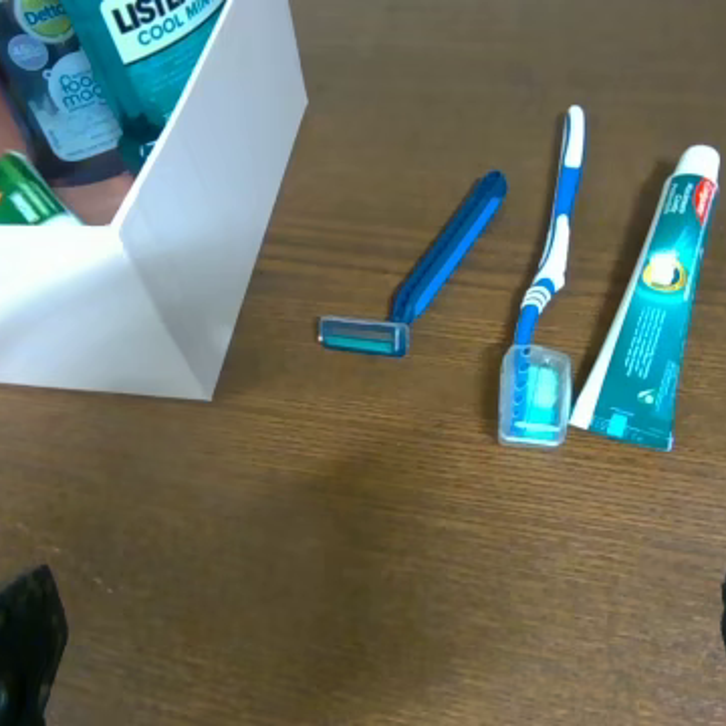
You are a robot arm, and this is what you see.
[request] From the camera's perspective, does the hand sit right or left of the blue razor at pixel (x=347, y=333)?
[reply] Right.
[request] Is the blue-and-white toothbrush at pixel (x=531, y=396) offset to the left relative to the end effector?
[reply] No.
